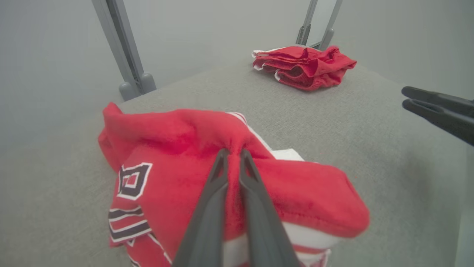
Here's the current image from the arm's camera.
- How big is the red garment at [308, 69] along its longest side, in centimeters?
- 19.0cm
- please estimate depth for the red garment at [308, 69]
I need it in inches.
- 12.1in
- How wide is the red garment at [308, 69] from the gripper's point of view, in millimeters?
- 71mm
